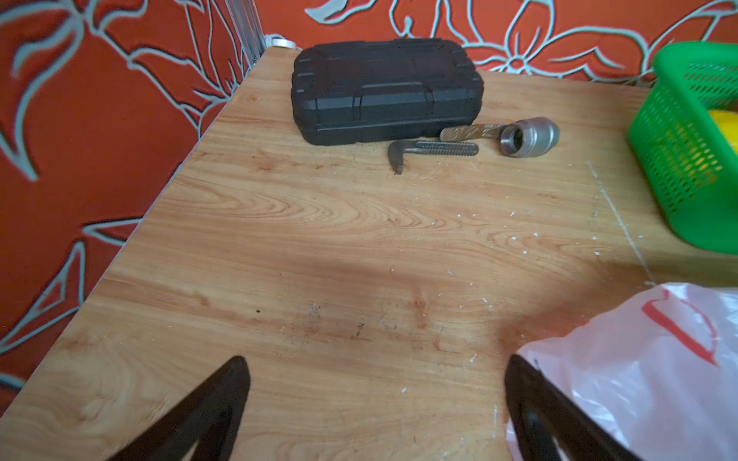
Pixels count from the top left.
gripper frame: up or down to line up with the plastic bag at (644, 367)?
down
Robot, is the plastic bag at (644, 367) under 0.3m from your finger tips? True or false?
true
